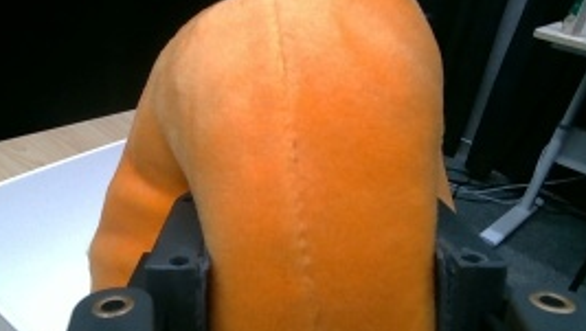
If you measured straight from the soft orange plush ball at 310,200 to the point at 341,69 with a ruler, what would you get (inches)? 0.8 in.
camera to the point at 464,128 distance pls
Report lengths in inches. 90.2 in.
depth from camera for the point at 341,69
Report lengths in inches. 2.9 in.
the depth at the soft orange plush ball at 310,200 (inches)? 2.8 in.
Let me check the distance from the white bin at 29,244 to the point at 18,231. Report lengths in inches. 0.5 in.
